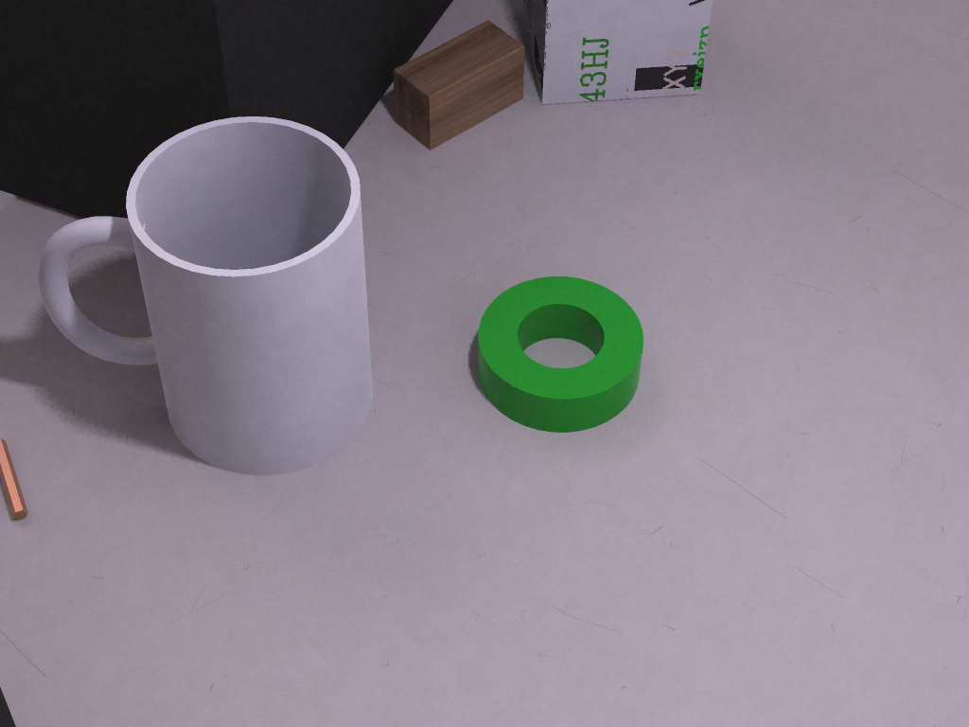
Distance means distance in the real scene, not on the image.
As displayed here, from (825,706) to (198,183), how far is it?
274 millimetres

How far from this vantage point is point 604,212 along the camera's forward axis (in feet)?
2.287

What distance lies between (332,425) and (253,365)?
0.164 feet

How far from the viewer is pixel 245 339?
55.2cm

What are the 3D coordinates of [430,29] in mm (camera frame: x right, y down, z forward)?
(-25, -151, 769)

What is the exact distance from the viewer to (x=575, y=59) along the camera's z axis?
0.723 m

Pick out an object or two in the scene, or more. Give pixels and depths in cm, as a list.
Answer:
- block [459,84]: 70.7 cm
- mug [244,332]: 54.9 cm

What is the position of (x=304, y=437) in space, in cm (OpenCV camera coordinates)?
(-6.3, 2.6, 59.6)

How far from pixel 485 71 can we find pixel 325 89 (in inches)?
2.91

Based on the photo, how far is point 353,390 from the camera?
0.601 metres

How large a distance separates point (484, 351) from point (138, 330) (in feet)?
0.447

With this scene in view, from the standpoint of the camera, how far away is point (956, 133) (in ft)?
2.399

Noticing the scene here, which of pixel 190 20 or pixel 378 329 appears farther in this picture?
pixel 378 329

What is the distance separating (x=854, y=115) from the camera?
2.423 feet

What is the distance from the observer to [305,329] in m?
0.557

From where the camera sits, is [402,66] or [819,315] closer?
[819,315]

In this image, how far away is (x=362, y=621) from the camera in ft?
1.859

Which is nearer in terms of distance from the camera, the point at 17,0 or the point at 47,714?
the point at 47,714
